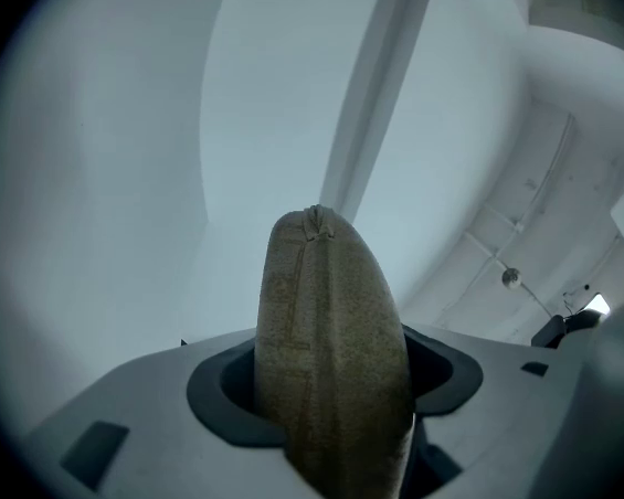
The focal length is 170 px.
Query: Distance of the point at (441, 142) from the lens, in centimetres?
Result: Around 66.3 centimetres
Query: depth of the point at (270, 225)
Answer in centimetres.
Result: Around 95.7 centimetres
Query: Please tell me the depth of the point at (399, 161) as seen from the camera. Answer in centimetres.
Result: Around 70.4 centimetres
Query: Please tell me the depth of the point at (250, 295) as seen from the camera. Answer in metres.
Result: Around 1.361 metres
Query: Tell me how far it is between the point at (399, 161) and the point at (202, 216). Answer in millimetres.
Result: Around 1041 millimetres
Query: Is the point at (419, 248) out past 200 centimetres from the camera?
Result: No
